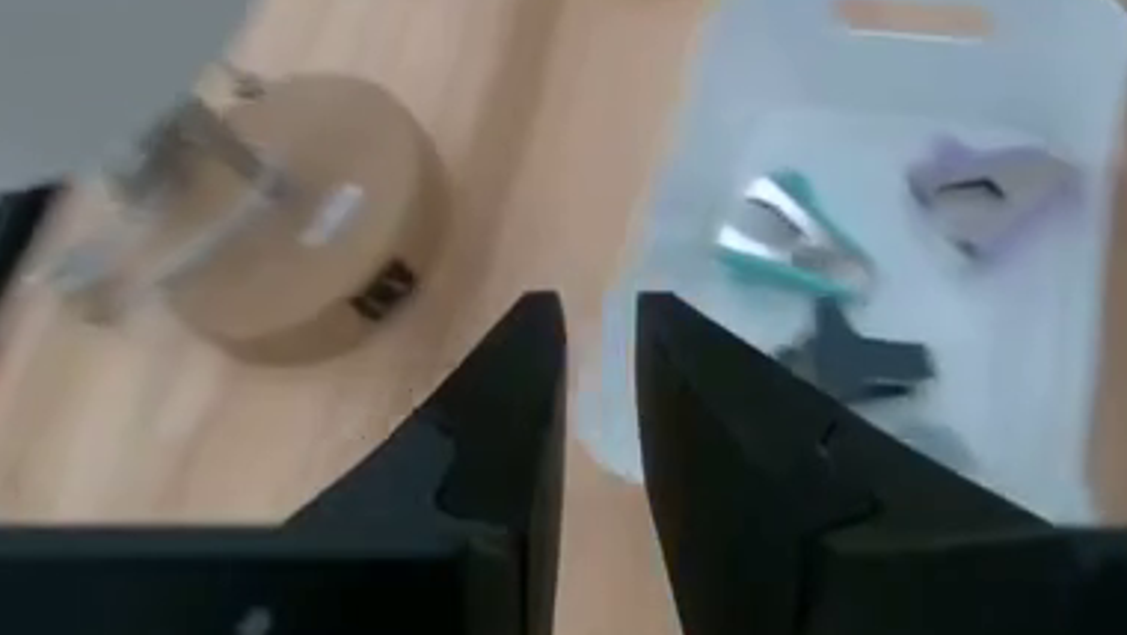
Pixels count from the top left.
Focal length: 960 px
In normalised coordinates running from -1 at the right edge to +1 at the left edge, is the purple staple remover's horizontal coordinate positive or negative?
negative

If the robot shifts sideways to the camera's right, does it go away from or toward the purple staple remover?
toward

